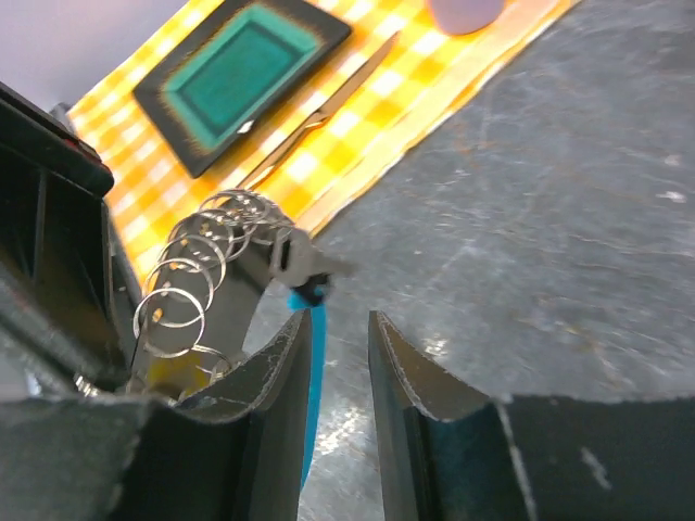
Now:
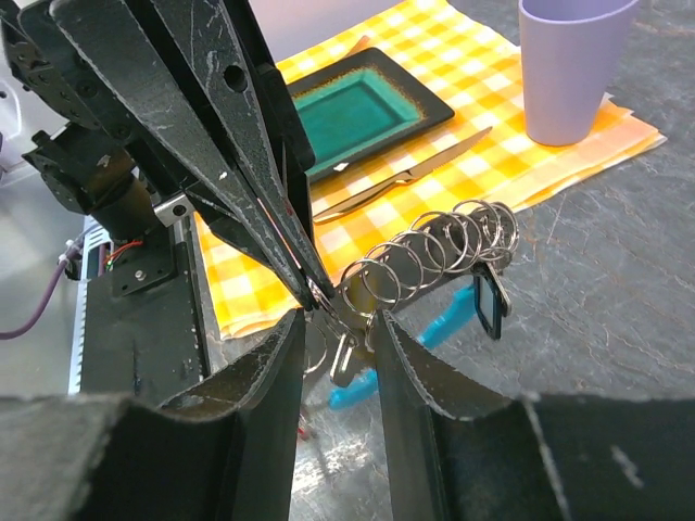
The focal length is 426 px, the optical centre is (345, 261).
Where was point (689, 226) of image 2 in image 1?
[630, 84]
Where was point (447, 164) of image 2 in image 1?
[359, 89]
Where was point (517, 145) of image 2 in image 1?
[429, 44]
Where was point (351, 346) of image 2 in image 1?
moved
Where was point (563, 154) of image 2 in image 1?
[480, 40]
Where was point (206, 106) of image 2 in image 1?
moved
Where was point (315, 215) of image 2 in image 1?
[235, 188]
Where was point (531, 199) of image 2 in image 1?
[455, 103]
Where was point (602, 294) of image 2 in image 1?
[548, 191]
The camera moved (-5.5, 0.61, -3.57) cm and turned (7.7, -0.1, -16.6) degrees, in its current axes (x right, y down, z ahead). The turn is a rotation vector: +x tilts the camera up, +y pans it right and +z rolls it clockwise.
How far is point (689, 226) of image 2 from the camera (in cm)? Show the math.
Match in image 1: (630, 84)
Lens distortion: small
Without the rotation = (630, 84) rotated by (-7.7, 0.1, 16.6) degrees = (651, 231)
Shift in x = 651 - 689 = -38 px
Pixels from centre = 651 - 345 = 306 px
Depth = (focal length · move right - pixels from centre · move ahead) / shift = (426 · (-5.5) - 306 · (-3.57)) / (-38) = (-2343 - (-1092.42)) / (-38) = -1250.58 / (-38) = 32.9 cm
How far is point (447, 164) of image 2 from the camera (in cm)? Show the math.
Match in image 1: (359, 89)
Lens distortion: small
Without the rotation = (359, 89) rotated by (-7.7, 0.1, 16.6) degrees = (398, 162)
Shift in x = 398 - 447 = -49 px
Pixels from centre = 398 - 345 = 53 px
Depth = (focal length · move right - pixels from centre · move ahead) / shift = (426 · (-5.5) - 53 · (-3.57)) / (-49) = (-2343 - (-189.21)) / (-49) = -2153.79 / (-49) = 44.0 cm
